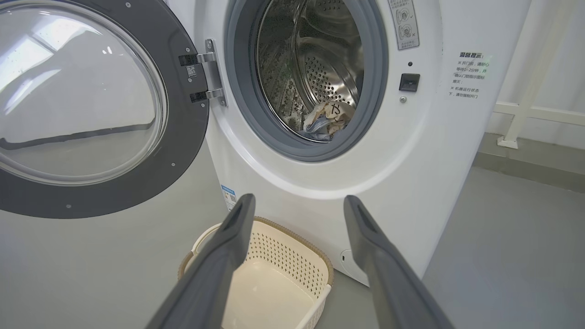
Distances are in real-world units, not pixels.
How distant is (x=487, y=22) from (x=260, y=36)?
0.38 metres

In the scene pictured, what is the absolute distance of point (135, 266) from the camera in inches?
22.94

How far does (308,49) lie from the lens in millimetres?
599

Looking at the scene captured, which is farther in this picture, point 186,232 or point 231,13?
point 186,232

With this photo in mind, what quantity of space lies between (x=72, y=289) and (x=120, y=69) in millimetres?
554

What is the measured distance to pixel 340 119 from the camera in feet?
1.70

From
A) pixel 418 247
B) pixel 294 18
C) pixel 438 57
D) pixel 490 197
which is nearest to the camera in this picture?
pixel 438 57

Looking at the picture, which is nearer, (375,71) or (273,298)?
(375,71)

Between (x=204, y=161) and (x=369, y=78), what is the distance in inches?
37.11

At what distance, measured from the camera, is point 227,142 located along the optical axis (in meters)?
0.56

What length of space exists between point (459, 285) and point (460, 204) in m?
0.27

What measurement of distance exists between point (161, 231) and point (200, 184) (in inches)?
10.05

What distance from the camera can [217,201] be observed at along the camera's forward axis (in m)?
0.81

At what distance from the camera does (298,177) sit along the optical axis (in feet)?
1.59

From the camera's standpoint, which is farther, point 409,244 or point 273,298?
point 273,298

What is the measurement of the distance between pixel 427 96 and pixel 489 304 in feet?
1.52

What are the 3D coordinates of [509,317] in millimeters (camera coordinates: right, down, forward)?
(421, 298, 404)

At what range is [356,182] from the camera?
1.292 feet

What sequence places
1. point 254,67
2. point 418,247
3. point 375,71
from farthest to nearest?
point 254,67 > point 418,247 > point 375,71

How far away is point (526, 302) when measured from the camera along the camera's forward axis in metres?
0.42

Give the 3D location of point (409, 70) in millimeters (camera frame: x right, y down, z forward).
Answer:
(145, -116, 275)

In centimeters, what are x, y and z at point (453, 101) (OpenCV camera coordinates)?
(18.0, -6.9, 24.5)

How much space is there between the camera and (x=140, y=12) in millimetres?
356
